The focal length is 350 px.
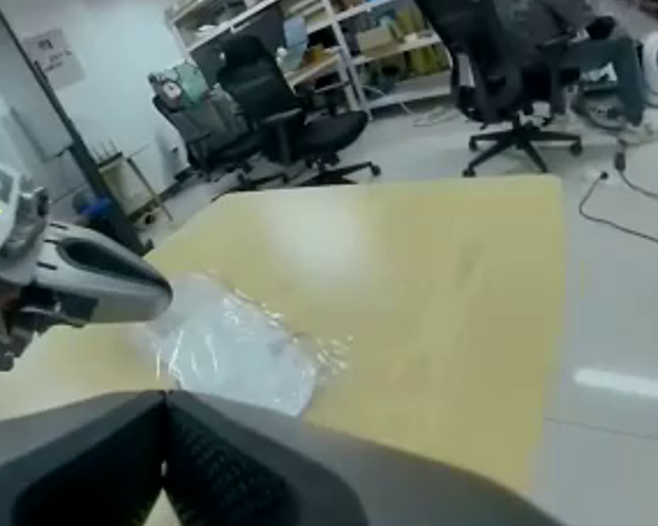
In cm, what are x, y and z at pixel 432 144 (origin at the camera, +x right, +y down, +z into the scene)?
(73.3, -77.0, 243.6)

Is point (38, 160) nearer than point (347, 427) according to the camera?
No

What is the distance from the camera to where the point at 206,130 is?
221.9cm

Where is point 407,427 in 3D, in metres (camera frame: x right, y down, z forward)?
(0.059, 0.113, 0.252)

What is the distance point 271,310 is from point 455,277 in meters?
0.19

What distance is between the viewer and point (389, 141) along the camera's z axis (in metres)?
2.69

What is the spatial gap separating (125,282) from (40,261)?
61 mm

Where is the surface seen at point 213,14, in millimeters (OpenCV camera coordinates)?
(-1153, -3023, 3492)

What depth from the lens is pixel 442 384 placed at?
0.897ft

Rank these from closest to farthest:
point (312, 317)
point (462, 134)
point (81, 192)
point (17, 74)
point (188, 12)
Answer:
point (312, 317) → point (17, 74) → point (81, 192) → point (462, 134) → point (188, 12)

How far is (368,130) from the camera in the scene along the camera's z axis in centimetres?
305.1

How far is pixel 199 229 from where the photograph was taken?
24.90 inches

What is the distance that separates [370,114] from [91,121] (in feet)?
8.67

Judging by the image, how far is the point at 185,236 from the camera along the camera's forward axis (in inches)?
24.58

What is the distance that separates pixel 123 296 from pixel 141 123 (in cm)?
360.7

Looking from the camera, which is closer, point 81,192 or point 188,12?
point 81,192

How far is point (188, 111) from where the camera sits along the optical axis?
2094mm

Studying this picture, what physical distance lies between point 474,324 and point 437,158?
213.6 cm

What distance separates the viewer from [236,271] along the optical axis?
18.71 inches

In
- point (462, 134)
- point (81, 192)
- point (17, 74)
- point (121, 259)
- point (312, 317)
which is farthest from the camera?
point (462, 134)

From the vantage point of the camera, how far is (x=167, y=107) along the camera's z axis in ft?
6.73

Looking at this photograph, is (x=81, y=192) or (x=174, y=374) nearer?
(x=174, y=374)

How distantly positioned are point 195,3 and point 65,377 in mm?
4036
